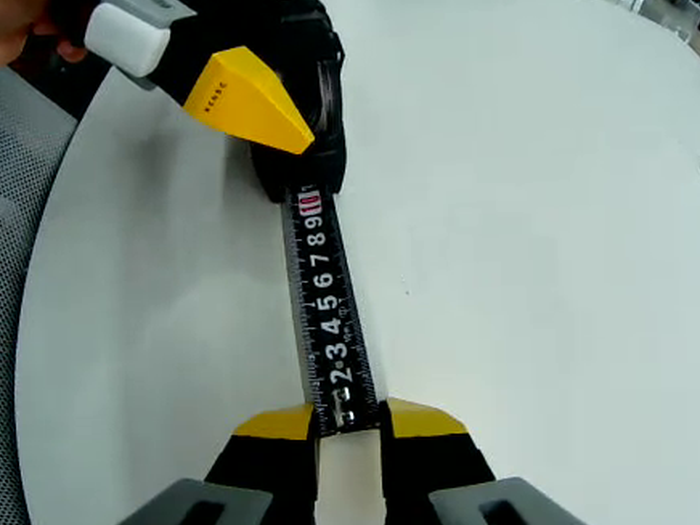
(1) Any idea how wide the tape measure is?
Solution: 2.3 centimeters
